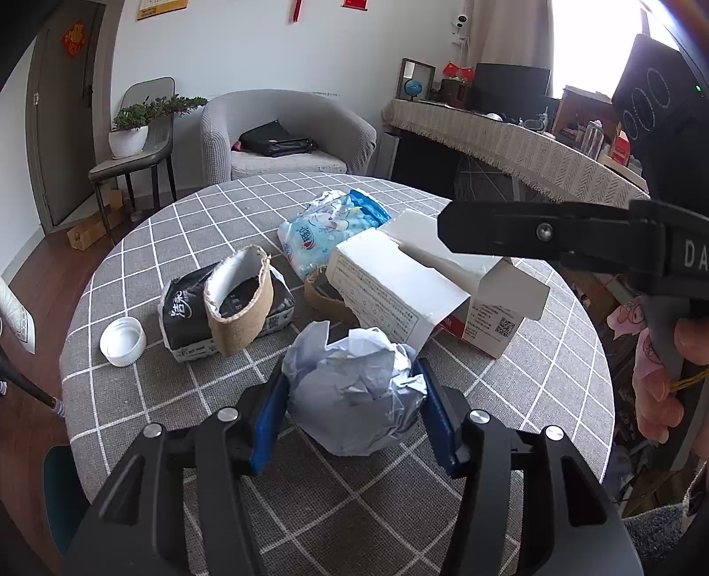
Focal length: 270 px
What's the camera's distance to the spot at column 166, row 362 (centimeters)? Its depth is about 11.9 centimeters.
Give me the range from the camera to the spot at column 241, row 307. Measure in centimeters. Approximately 13.7 centimeters.
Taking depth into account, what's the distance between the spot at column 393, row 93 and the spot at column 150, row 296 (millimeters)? My estimate is 1774 millimeters.
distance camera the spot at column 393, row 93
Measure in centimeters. Roughly 134.7 centimeters from the viewpoint.
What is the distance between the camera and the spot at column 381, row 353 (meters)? Roughly 0.095 meters from the viewpoint.
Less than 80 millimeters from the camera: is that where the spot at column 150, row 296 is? Nope.
